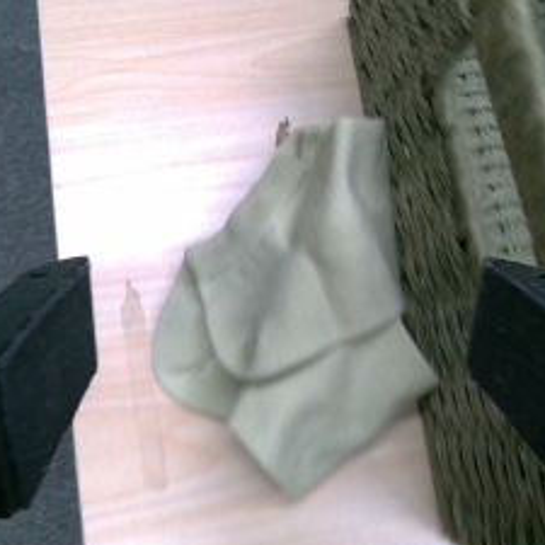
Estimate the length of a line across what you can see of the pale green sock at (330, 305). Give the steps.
Physical span ≈ 11.3 cm
Endpoints: (228, 217), (428, 390)
Span in the image = sqrt((428 - 228)^2 + (390 - 217)^2) = 264 px
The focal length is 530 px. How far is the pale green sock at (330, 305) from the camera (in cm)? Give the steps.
Distance = focal length * physical span / span in the image = 530 * 11.3 / 264 = 22.7 cm
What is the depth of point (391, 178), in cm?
23.5
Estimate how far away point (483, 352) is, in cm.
10.0
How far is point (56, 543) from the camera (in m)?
0.786
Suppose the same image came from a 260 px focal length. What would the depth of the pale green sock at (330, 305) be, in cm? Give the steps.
Distance = focal length * physical span / span in the image = 260 * 11.3 / 264 = 11.1 cm
